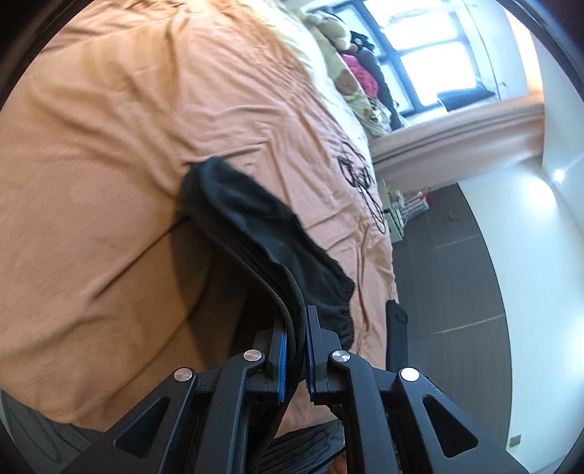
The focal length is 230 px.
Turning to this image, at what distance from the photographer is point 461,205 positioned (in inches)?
61.69

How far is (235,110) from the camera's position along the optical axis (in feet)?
1.058

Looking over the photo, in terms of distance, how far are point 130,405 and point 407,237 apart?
2061 millimetres

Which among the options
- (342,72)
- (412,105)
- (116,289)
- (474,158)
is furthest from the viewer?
(412,105)

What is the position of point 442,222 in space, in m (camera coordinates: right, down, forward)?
(1.301, -0.253, 1.638)

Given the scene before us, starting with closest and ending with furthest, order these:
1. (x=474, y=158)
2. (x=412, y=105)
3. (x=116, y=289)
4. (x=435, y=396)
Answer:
(x=435, y=396) → (x=116, y=289) → (x=474, y=158) → (x=412, y=105)

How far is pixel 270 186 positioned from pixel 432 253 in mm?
1724

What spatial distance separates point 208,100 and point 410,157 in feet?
5.539

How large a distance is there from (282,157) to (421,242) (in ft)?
5.604

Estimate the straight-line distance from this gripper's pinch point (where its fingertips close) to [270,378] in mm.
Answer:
63

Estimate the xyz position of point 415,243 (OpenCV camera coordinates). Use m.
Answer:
(1.054, -0.077, 1.744)

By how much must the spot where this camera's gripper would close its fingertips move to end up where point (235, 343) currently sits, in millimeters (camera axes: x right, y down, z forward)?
(-61, 61, 86)

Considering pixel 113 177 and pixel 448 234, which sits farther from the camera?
pixel 448 234

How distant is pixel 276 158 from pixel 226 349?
0.338 m

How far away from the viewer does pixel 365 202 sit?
2.464 feet

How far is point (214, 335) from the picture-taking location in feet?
0.662

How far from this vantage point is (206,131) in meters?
0.256

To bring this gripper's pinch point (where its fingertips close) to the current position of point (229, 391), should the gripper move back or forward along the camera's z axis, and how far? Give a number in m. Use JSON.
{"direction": "back", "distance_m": 0.073}

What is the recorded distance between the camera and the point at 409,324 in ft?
4.869

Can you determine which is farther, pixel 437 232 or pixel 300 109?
pixel 437 232

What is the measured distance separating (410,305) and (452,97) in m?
1.929

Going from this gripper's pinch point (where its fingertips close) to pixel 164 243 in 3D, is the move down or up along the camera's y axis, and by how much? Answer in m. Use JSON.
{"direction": "up", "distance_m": 0.043}

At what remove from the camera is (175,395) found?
0.170 ft

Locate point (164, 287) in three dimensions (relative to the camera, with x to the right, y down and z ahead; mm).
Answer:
(-115, 31, 174)

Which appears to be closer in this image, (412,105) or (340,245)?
(340,245)

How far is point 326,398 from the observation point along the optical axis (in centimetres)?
6.5

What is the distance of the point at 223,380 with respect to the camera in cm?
6.1
